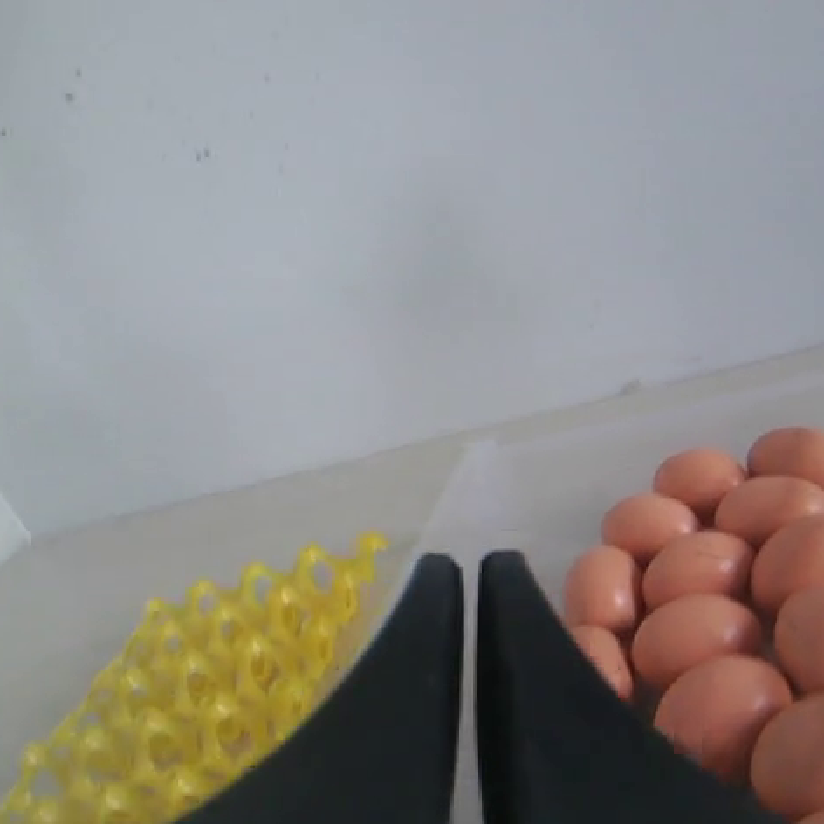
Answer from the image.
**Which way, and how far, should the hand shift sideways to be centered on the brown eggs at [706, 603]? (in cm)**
10.9 cm right

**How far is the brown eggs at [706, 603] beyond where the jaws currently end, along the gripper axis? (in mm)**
234 mm

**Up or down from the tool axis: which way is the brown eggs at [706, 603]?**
down

